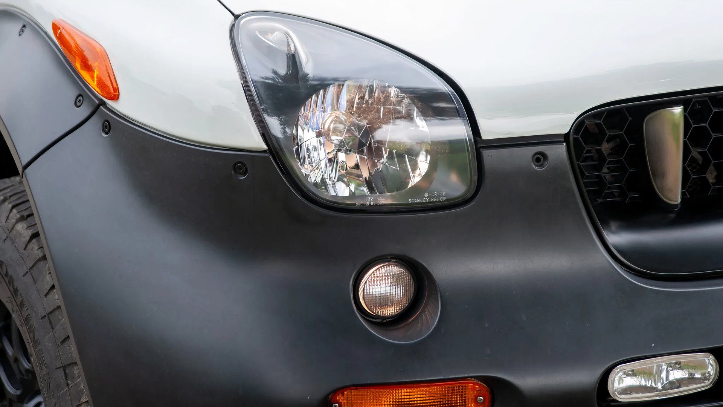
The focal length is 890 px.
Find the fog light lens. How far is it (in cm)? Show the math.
Position in the image: (386, 289)
Opposite edges: (365, 309), (407, 268)
Size in the image = √((407 - 365)² + (309 - 268)²) = 59 px
True size ≈ 6.5 cm
Distance = focal length × true size / size in the image = 890 × 6.5 / 59 = 98.1 cm
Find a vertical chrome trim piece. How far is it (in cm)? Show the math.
Position in the image: (665, 151)
Opposite edges: (663, 109), (668, 203)
Size in the image = √((668 - 663)² + (203 - 109)²) = 94 px
True size ≈ 10.9 cm
Distance = focal length × true size / size in the image = 890 × 10.9 / 94 = 103.2 cm
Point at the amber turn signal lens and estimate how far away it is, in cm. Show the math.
Position in the image: (87, 58)
Opposite edges: (55, 19), (117, 98)
Size in the image = √((117 - 55)² + (98 - 19)²) = 100 px
True size ≈ 11.5 cm
Distance = focal length × true size / size in the image = 890 × 11.5 / 100 = 102.3 cm
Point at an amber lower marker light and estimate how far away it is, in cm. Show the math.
Position in the image: (415, 395)
Opposite edges: (329, 397), (488, 393)
Size in the image = √((488 - 329)² + (397 - 393)²) = 159 px
True size ≈ 17.8 cm
Distance = focal length × true size / size in the image = 890 × 17.8 / 159 = 99.6 cm
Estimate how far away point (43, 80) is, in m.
1.046
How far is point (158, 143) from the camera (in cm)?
98.8
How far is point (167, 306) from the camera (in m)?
0.971
